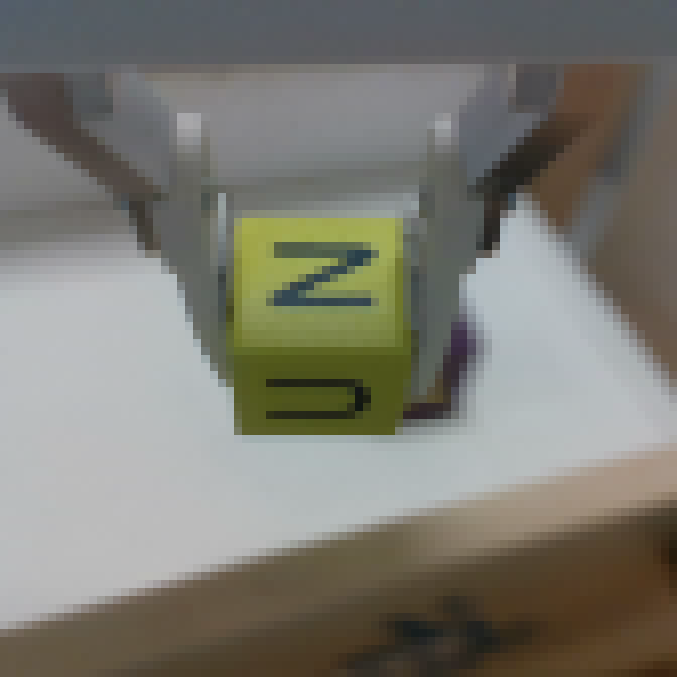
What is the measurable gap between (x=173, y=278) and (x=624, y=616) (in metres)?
0.207

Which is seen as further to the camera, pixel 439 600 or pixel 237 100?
pixel 237 100

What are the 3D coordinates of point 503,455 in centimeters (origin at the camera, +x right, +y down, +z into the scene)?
(5.6, 4.2, 30.5)

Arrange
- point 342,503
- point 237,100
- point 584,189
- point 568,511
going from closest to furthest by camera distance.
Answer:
1. point 568,511
2. point 342,503
3. point 237,100
4. point 584,189

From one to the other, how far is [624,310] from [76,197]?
0.254 meters

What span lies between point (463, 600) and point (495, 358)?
13.7 centimetres

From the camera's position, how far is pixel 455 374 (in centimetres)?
30.3

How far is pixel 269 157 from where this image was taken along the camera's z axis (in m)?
0.375

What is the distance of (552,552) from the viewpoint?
21.8cm

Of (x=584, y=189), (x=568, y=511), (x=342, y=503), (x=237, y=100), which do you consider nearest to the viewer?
(x=568, y=511)

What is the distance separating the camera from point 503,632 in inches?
10.01

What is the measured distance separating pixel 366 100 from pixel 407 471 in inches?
6.68

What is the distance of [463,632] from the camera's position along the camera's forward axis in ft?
0.782

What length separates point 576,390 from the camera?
1.094 feet

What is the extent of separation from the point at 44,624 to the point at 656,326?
0.980 ft

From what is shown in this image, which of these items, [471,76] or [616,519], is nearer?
[616,519]

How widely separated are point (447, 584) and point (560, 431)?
0.128 metres

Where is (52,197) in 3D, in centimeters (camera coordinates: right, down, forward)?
(-12.1, -5.9, 35.2)

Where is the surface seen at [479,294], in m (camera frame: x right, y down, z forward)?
(0.057, -0.020, 0.362)

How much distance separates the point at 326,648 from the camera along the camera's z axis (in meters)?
0.206

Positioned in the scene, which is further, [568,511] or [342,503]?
[342,503]

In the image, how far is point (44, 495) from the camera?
0.269 meters

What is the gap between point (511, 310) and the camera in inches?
14.12
